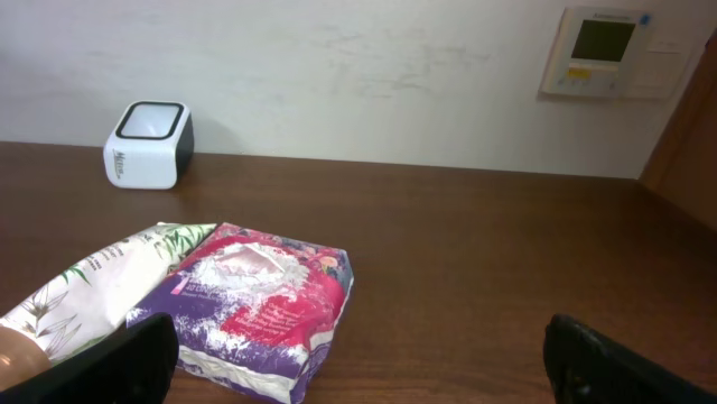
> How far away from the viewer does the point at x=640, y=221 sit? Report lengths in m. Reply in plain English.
The camera sees the point at x=640, y=221 at a depth of 0.532 meters.
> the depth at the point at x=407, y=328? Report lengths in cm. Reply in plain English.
Relative to the camera, the point at x=407, y=328 sits at a depth of 31.9 centimeters.
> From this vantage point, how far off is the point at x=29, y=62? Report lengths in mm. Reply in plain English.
The point at x=29, y=62 sits 537 millimeters from the camera.
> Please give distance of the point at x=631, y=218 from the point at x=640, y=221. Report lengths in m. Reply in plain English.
The point at x=640, y=221 lies at a distance from the point at x=631, y=218 of about 0.012 meters.
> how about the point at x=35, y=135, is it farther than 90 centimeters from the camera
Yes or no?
No
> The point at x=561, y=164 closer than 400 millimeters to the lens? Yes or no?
No
